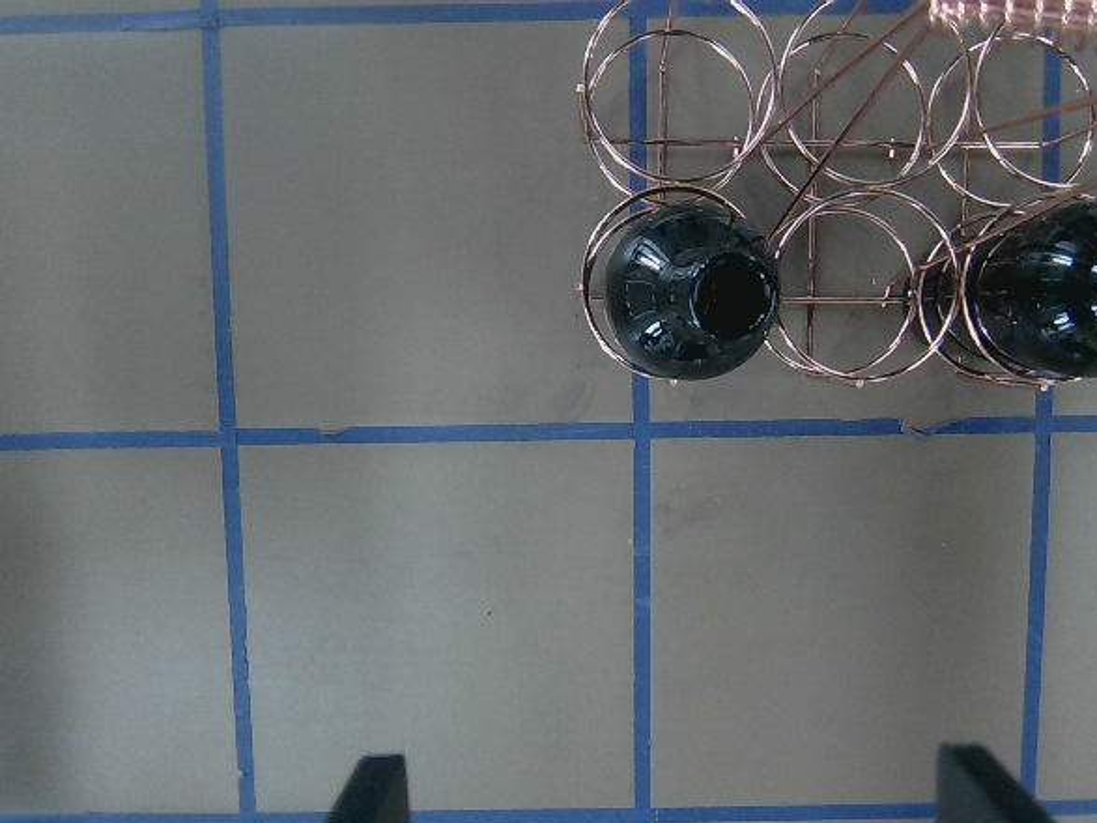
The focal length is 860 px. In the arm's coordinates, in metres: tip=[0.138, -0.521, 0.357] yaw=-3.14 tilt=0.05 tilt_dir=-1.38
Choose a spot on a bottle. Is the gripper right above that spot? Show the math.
Bottle: at (692, 275)
Going straight down, the gripper lands at: (630, 521)
Error right in the image ≈ 0.013 m
Error up in the image ≈ 0.105 m
Image right, in the arm's axes = (cos(yaw), sin(yaw)) = (cos(-3.14), sin(-3.14)) = (-1.000, -0.002)
Image up, in the arm's axes = (-sin(yaw), cos(yaw)) = (0.002, -1.000)
Move = error right × image right + error up × image up = 0.013 × (-1.000, -0.002) + 0.105 × (0.002, -1.000) = (-0.013, -0.105) m
Goal = tip + move = (0.138, -0.521) + (-0.013, -0.105) = (0.125, -0.626) m
Distance to move = √((-0.013)² + (-0.105)²) = 0.106 m
Lined up (within 0.02 m)? 0.106 ≥ 0.02, so no
